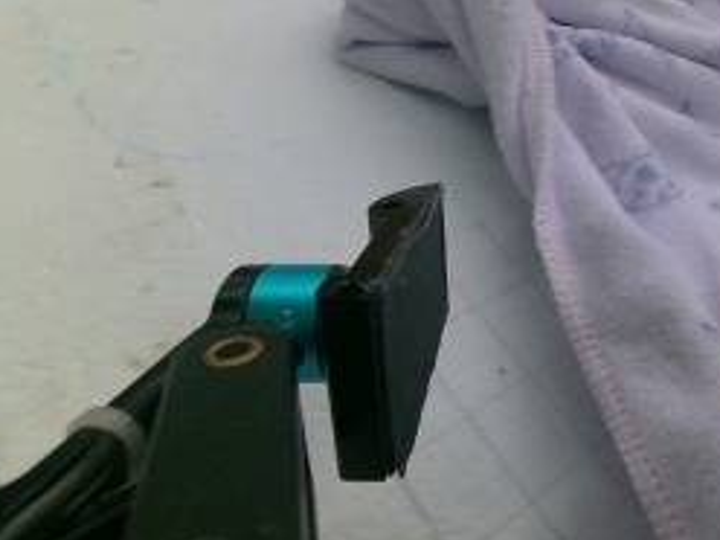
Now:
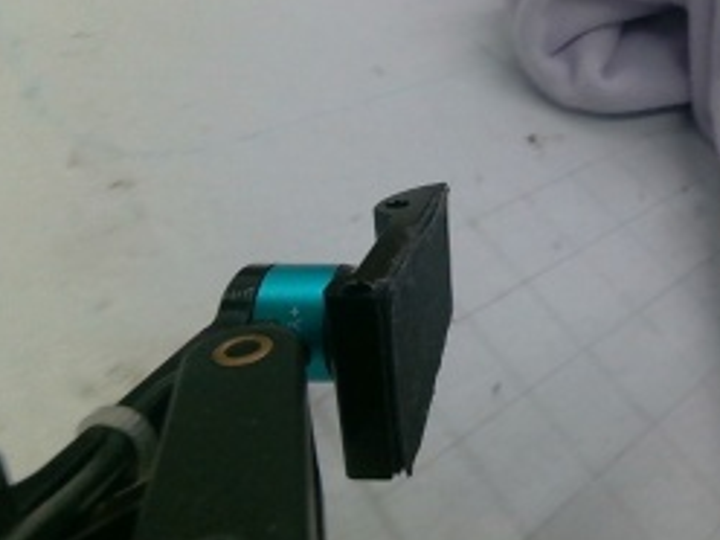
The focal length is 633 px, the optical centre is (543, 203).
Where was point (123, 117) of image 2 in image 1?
[162, 125]
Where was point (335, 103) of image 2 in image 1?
[354, 115]
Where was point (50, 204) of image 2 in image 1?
[99, 200]
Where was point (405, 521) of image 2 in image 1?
[419, 483]
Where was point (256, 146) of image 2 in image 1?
[283, 153]
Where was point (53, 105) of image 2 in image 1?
[100, 113]
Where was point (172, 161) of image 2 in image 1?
[207, 164]
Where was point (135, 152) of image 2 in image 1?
[173, 156]
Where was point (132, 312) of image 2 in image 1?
[174, 296]
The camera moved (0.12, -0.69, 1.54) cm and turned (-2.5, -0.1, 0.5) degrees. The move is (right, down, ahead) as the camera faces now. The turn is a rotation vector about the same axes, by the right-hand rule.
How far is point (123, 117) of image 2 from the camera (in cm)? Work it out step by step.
In image 1: (162, 125)
Lens distortion: small
With the camera's turn undone = (162, 125) rotated by (2.5, 0.1, -0.5) degrees = (160, 100)
Shift in x = 160 - 123 = 37 px
Pixels from centre = 160 - 543 = -383 px
Depth = (focal length * move right - pixels from centre * move ahead) / shift = (633 * 0.12 - (-383) * 1.54) / 37 = (75.96 - (-589.82)) / 37 = 665.78 / 37 = 18.0 cm
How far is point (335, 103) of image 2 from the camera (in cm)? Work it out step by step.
In image 1: (354, 115)
Lens distortion: small
With the camera's turn undone = (354, 115) rotated by (2.5, 0.1, -0.5) degrees = (353, 88)
Shift in x = 353 - 335 = 18 px
Pixels from centre = 353 - 543 = -190 px
Depth = (focal length * move right - pixels from centre * move ahead) / shift = (633 * 0.12 - (-190) * 1.54) / 18 = (75.96 - (-292.6)) / 18 = 368.56 / 18 = 20.5 cm
